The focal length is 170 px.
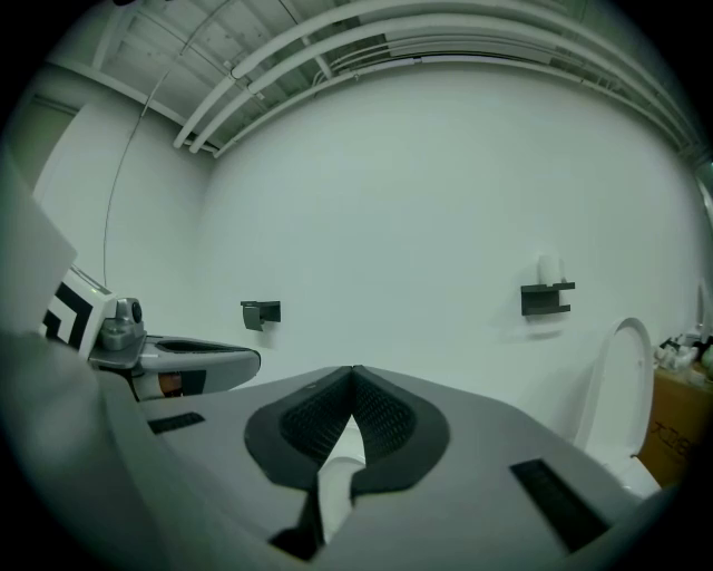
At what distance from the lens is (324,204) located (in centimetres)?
72.2

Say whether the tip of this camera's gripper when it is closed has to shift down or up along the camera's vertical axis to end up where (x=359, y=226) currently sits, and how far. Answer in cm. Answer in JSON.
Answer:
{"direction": "up", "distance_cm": 27.6}

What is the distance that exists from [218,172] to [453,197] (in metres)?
1.991

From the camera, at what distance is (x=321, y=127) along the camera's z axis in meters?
0.789

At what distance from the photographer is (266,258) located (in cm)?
82.5

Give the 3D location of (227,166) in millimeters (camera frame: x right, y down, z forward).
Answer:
(-1175, -1066, 1146)

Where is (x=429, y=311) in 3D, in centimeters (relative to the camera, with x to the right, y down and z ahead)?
(25.3, 10.0, 54.4)

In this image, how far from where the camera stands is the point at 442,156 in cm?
55.4

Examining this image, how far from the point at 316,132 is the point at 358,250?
32.30 inches

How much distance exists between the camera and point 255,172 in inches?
37.58

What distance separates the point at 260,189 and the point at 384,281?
97.4 centimetres

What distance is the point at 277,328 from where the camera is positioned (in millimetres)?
767

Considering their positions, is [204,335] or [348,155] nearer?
[348,155]

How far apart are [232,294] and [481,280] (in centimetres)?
127.5

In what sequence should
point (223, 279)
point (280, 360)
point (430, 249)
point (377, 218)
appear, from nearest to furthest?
point (430, 249), point (377, 218), point (280, 360), point (223, 279)

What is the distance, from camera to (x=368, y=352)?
23.90 inches

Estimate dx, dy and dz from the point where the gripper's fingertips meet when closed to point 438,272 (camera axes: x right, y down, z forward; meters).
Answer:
(0.292, -0.087, 0.437)

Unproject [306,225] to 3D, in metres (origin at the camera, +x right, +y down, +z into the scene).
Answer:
(-0.226, -0.264, 0.748)

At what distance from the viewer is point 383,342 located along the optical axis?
59.0 cm

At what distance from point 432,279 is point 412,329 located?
0.187 m

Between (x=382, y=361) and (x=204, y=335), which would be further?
(x=204, y=335)

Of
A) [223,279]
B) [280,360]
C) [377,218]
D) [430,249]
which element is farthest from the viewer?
[223,279]

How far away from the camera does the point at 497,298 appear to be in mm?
465

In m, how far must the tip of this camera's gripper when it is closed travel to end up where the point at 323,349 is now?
0.623

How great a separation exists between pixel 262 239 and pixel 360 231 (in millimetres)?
572

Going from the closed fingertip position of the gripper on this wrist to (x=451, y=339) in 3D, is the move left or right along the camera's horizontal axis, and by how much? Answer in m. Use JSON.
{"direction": "right", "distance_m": 0.332}

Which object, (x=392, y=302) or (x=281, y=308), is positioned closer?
(x=392, y=302)
